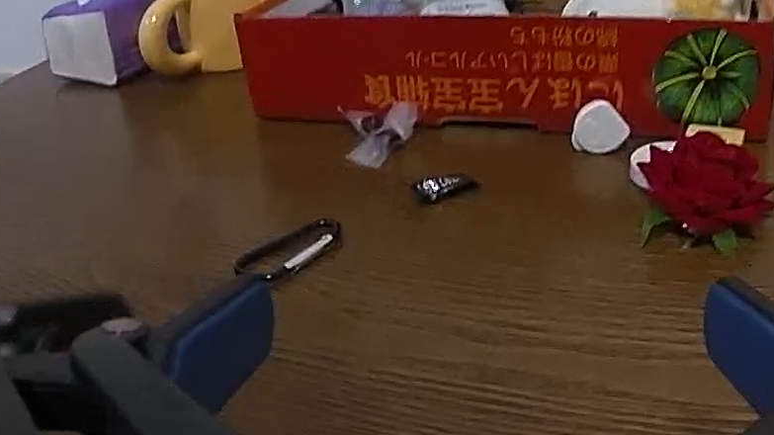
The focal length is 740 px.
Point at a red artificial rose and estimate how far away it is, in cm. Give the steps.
Location: (708, 182)
Endpoints: (674, 147), (749, 230)
Apparent size = sqrt((749 - 674)^2 + (230 - 147)^2) = 112 px
Actual size ≈ 5.0 cm
Depth = focal length * actual size / apparent size = 740 * 5.0 / 112 = 33.0 cm
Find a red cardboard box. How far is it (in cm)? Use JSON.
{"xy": [527, 70], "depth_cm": 40.7}
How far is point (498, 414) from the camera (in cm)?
22.7
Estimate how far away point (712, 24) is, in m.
0.370
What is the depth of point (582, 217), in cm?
33.6
